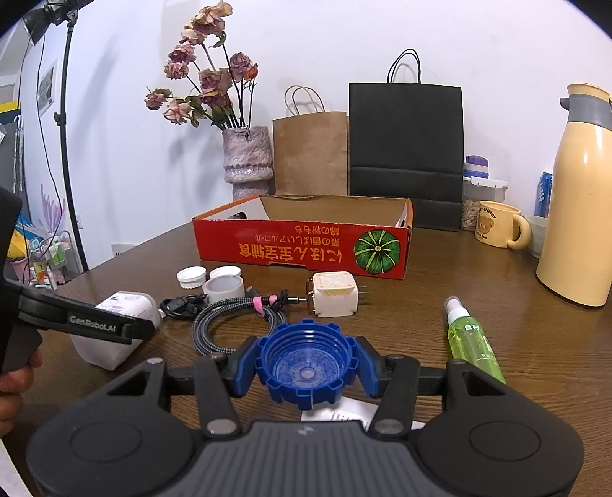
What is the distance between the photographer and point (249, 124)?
744mm

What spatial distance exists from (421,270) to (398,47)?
596 mm

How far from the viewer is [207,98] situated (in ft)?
1.786

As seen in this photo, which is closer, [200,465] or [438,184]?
[200,465]

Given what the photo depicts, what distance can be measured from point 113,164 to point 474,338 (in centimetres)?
140.8

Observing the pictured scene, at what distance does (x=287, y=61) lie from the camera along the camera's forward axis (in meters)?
0.629

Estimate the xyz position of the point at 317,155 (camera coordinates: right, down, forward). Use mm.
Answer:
(25, -298, 660)

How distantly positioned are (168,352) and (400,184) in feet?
1.802

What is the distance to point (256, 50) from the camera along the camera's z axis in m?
0.634

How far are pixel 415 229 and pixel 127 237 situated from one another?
1.221 meters

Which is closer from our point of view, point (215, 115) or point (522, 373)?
point (522, 373)

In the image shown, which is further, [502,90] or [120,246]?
[120,246]

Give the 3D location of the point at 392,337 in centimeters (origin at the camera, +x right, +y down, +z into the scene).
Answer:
(7.9, 5.7, 25.2)

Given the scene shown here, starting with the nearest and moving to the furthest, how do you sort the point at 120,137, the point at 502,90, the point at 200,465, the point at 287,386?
the point at 200,465 → the point at 287,386 → the point at 502,90 → the point at 120,137

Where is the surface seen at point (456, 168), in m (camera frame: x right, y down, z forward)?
(0.319, -0.231, 0.514)

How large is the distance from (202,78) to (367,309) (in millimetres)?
614

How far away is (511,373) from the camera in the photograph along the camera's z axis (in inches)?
7.36

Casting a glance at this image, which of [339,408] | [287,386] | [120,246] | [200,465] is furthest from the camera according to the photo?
[120,246]

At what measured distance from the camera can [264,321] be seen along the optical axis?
0.284 m

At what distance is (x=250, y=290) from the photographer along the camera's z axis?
32.1 cm

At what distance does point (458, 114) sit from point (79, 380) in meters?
0.745

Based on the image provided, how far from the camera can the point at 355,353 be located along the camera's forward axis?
0.128 meters

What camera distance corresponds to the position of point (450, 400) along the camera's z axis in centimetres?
6.6
